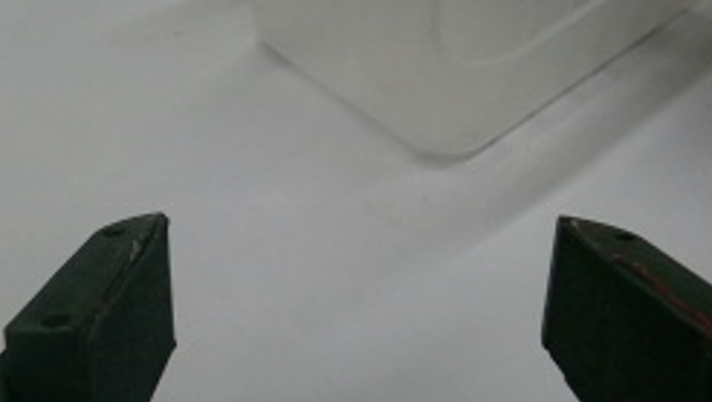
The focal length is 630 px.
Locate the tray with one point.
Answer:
[441, 7]

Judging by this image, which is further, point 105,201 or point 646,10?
point 646,10

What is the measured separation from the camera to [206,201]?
23.1cm

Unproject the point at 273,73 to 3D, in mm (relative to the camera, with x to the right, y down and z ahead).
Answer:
(-38, -57, 284)

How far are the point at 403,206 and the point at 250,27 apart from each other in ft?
0.449

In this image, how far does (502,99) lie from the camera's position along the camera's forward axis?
231mm

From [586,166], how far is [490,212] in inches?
1.88

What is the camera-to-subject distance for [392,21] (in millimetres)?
212

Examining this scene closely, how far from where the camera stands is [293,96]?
10.78 inches

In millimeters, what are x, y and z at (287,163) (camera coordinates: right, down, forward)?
(-27, -15, 246)

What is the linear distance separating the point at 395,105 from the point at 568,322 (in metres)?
0.151

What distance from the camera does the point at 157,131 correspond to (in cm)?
25.6

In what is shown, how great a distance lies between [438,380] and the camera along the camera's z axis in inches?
7.31

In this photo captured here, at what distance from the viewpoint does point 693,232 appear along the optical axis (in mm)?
229

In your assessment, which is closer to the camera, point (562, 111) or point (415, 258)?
point (415, 258)

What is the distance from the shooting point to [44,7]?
32.0 centimetres

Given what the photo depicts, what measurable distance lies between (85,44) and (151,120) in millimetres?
72

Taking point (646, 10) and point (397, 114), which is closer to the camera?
point (397, 114)
